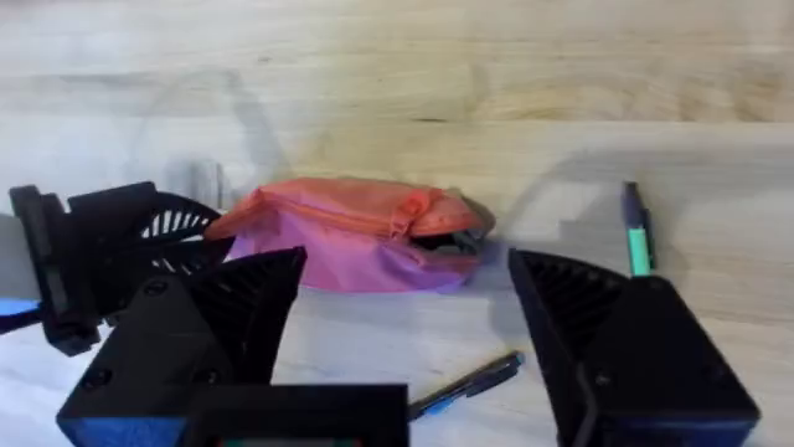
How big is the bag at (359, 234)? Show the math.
Physical span ≈ 21.2 cm
Endpoints: (206, 231), (481, 238)
Span in pixels = √((481 - 206)² + (238 - 231)²) = 275 px
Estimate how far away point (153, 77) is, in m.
0.48
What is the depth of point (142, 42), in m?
0.48
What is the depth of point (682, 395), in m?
0.10
